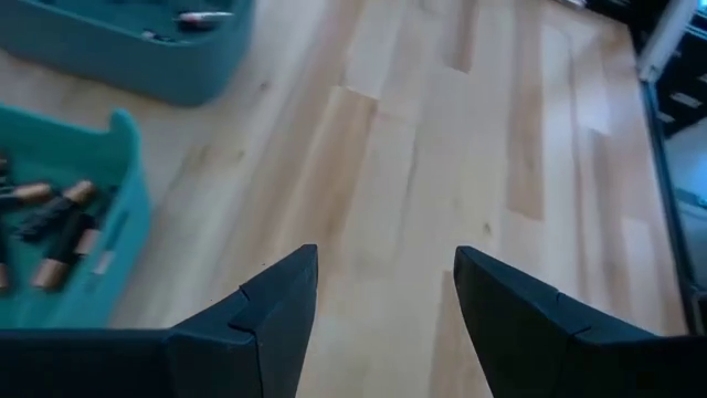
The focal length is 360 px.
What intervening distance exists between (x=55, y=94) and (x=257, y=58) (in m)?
0.160

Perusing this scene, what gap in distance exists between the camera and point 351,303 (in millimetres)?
258

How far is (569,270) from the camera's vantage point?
0.314 m

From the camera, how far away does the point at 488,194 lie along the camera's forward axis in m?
0.328

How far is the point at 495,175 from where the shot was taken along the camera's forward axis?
339mm

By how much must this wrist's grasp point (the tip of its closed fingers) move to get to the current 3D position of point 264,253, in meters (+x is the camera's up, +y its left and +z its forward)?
(-0.017, 0.076, 0.148)

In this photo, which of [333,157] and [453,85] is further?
[453,85]

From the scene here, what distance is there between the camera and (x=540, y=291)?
7.4 centimetres

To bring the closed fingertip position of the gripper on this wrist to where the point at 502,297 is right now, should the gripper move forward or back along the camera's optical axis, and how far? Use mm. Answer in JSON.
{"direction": "back", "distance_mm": 31}

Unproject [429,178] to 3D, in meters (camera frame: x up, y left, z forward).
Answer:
(0.022, -0.065, 0.319)

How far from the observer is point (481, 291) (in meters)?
0.088

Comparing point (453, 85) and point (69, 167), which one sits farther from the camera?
point (453, 85)

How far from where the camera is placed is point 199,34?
321 millimetres

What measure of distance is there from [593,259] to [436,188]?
0.524ft

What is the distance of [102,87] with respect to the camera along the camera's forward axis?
0.281m

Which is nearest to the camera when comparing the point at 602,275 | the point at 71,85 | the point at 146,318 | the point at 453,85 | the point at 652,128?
the point at 146,318

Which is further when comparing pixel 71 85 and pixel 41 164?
pixel 71 85

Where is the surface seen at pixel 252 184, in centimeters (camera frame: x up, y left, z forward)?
(1.5, 8.1, 27.8)

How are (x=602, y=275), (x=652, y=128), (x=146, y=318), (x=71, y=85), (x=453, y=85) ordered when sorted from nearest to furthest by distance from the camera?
1. (x=146, y=318)
2. (x=71, y=85)
3. (x=602, y=275)
4. (x=453, y=85)
5. (x=652, y=128)

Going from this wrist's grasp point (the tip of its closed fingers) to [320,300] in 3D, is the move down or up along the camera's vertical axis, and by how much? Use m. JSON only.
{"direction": "down", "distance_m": 0.050}

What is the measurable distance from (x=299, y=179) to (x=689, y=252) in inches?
15.22

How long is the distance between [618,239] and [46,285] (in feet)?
1.486

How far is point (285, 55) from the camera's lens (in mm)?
340

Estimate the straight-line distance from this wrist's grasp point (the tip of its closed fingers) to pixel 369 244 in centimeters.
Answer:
17.1

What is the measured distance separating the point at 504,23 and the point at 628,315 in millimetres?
354

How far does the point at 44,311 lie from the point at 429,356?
245 mm

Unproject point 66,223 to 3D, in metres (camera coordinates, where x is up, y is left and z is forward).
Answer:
(-0.013, 0.180, 0.221)
